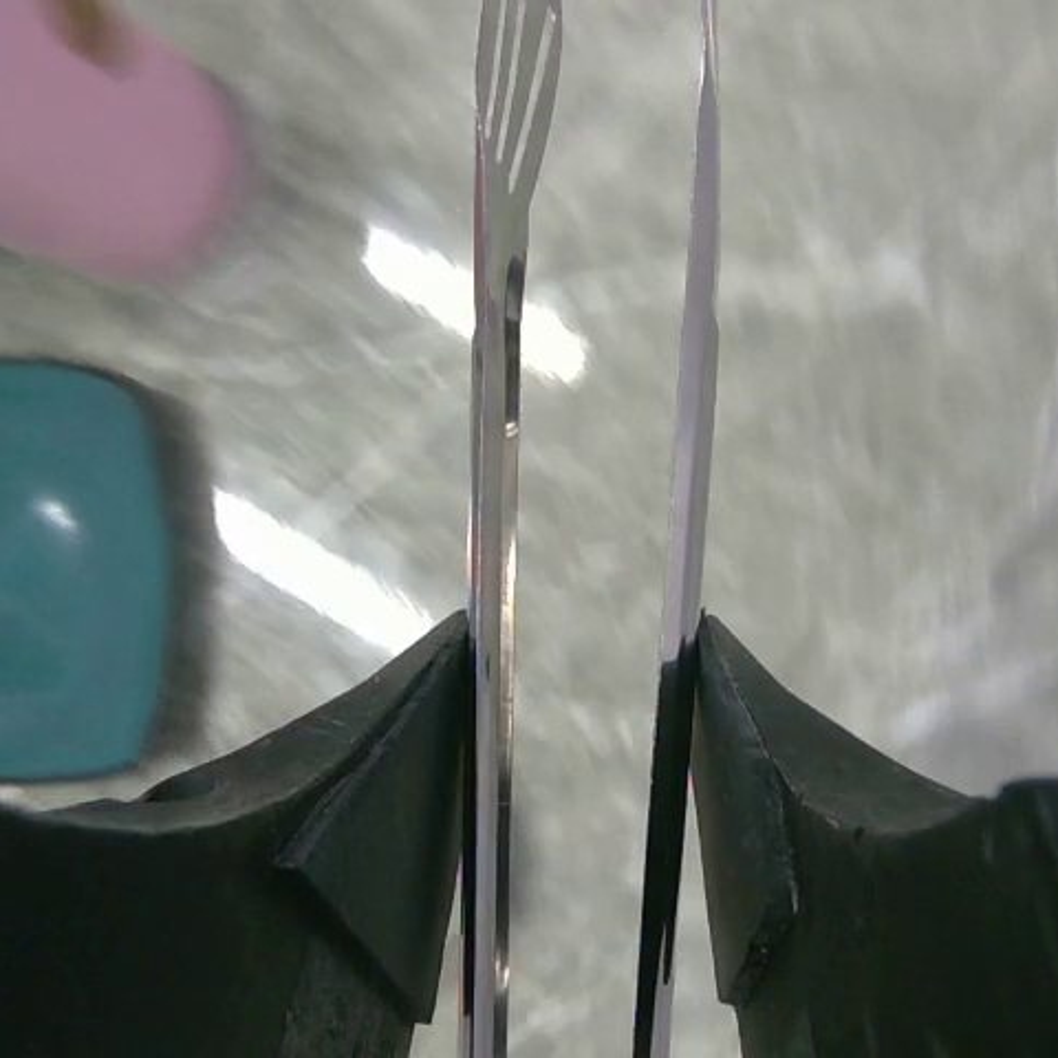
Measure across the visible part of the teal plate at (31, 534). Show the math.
True size ≈ 18.1 cm
Opposite edges: (33, 362), (33, 779)
Apparent size = 779 − 362 = 417 px
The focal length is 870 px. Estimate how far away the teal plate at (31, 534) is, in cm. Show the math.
Distance from the camera = focal length × true size / apparent size = 870 × 18.1 / 417 = 37.8 cm
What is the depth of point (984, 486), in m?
0.338
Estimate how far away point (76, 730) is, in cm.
37.3
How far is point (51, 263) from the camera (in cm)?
38.5
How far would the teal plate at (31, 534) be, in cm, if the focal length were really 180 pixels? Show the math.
Distance from the camera = focal length × true size / apparent size = 180 × 18.1 / 417 = 7.8 cm
